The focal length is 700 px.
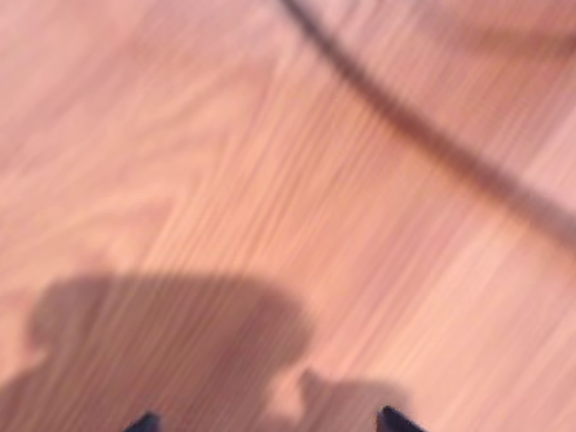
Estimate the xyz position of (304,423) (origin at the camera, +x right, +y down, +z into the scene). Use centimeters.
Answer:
(0.6, 7.4, 24.3)

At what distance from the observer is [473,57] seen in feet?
1.087

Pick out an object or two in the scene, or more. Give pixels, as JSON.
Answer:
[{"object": "cable", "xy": [465, 156]}]

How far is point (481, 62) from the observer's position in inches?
13.01

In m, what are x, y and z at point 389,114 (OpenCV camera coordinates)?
(0.044, -0.043, 0.312)

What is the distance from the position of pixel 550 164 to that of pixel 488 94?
4.2 cm

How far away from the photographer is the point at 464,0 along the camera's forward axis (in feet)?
1.138

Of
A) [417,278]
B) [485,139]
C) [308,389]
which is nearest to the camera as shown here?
[308,389]

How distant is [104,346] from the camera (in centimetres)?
24.9

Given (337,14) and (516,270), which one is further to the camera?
(337,14)

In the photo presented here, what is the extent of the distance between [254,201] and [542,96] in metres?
0.140

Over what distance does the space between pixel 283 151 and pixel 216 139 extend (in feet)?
0.093

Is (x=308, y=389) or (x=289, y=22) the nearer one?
(x=308, y=389)

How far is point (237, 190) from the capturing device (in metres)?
0.286

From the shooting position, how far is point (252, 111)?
306 mm

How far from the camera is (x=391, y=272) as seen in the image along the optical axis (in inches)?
10.86

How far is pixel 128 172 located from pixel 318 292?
92mm

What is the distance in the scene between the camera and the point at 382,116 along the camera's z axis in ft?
1.021
